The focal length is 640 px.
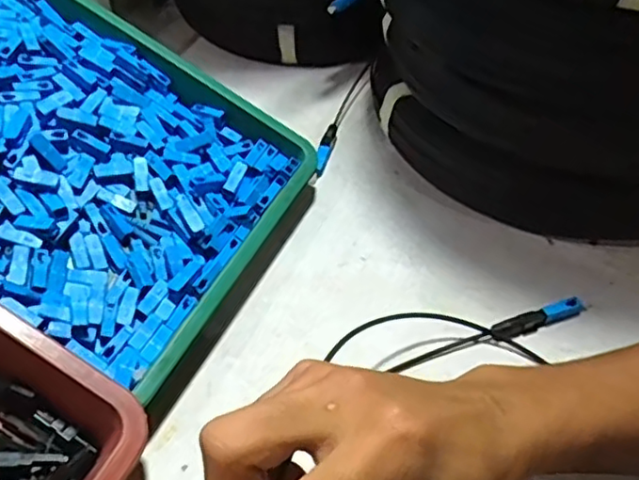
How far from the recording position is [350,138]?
0.52 m

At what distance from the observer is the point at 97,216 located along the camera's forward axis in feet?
1.34

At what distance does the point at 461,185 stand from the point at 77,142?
260 mm

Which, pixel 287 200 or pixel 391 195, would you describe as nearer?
pixel 287 200

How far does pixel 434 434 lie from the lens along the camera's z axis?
0.20 metres

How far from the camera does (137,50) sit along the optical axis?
1.520 feet

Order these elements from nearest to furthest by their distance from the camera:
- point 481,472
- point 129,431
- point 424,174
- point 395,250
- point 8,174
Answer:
point 481,472 → point 129,431 → point 8,174 → point 395,250 → point 424,174

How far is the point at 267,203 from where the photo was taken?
43.7 centimetres

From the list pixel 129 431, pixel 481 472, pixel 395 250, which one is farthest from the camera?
pixel 395 250

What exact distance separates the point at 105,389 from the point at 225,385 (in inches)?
2.98

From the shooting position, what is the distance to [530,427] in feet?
0.79

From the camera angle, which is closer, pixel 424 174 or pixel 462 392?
pixel 462 392

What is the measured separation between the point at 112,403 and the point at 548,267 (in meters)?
0.28

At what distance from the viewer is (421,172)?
486 mm

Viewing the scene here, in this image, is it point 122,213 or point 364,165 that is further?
point 364,165

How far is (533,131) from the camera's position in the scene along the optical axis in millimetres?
389

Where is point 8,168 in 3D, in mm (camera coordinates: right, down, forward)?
(-189, -43, 394)

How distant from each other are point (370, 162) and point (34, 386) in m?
0.29

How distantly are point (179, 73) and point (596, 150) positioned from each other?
28.3 cm

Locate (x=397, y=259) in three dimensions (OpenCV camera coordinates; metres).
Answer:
(0.053, 0.013, 0.434)

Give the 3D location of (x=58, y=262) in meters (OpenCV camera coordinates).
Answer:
(-0.152, 0.013, 0.375)

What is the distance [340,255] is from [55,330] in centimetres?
18.6

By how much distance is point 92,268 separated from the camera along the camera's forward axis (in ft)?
1.27
